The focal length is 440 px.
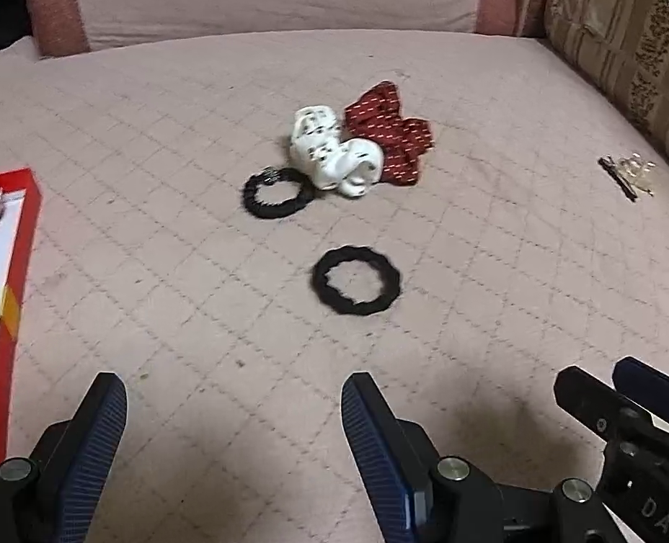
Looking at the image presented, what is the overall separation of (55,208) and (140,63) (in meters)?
0.271

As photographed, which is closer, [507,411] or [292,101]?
[507,411]

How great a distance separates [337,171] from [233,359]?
0.155 meters

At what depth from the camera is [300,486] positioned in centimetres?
20.5

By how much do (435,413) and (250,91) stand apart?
364mm

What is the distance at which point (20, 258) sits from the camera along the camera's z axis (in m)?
0.248

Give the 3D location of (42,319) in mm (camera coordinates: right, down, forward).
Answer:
(-188, 33, 241)

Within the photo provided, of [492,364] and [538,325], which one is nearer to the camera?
[492,364]

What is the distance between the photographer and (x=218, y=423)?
0.723 ft

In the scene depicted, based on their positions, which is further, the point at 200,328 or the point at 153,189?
the point at 153,189

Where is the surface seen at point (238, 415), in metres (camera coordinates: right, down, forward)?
(-0.049, 0.078, 0.225)

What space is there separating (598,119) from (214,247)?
0.530m

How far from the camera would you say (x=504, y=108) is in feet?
1.540

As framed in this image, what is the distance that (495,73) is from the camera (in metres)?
0.533

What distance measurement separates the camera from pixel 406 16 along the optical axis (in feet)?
2.008

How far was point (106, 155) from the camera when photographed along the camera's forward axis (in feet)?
1.151

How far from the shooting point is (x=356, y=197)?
35.1 cm

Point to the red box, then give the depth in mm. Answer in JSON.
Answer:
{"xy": [19, 246], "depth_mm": 248}
